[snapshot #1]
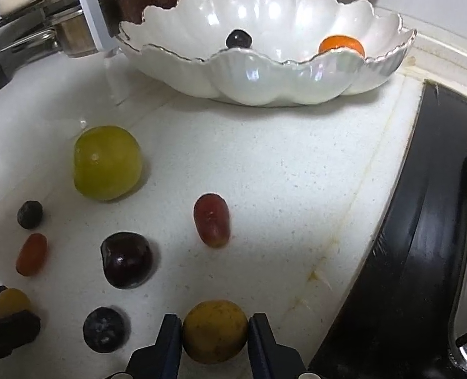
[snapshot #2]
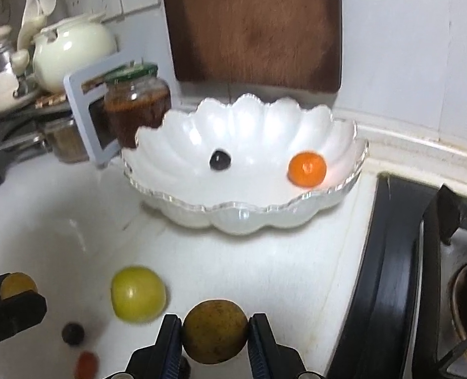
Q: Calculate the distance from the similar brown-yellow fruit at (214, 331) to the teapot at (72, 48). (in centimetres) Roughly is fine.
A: 50
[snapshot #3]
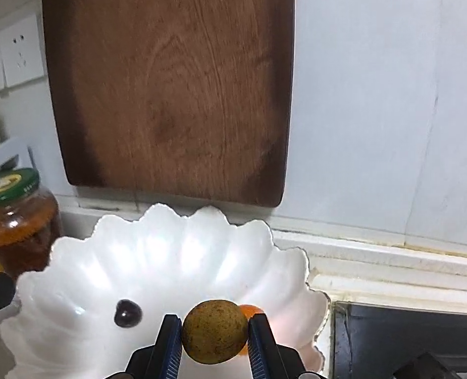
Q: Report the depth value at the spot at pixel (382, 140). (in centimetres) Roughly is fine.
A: 28
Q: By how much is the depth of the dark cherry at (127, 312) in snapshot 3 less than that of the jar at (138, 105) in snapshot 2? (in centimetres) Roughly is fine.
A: 15
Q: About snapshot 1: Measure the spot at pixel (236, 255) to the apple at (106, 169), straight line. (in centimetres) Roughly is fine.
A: 9
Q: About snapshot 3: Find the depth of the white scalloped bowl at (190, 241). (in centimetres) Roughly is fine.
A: 35
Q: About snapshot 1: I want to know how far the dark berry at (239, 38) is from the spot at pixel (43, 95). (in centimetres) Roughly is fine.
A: 27
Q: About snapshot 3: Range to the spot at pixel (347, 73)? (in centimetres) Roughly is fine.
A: 26
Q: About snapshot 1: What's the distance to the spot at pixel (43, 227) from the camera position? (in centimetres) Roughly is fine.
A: 18
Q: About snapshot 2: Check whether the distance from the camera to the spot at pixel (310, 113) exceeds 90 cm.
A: No.
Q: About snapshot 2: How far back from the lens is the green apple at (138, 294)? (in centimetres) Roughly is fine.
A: 21
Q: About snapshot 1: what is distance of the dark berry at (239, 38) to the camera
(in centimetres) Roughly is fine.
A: 31
